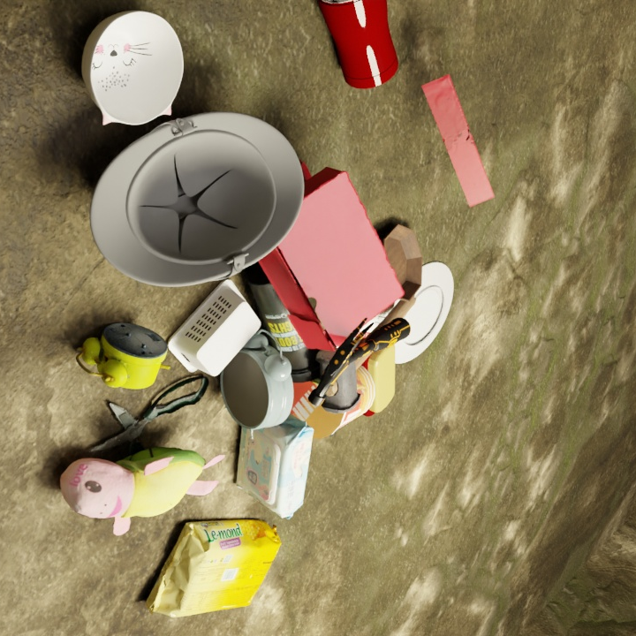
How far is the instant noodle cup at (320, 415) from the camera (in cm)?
134.2
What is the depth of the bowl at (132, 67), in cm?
85.3
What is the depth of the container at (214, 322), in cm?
112.8
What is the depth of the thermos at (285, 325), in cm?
119.9
